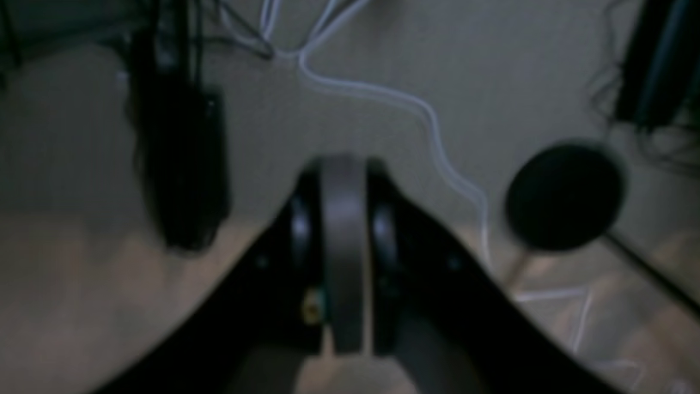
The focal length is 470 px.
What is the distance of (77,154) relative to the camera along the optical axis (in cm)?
30.7

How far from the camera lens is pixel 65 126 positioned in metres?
0.30

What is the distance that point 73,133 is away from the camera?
0.30m

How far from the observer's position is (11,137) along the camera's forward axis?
0.30m

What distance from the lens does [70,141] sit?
0.30 metres

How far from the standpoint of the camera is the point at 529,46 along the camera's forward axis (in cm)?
31.1

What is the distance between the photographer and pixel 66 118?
0.980ft
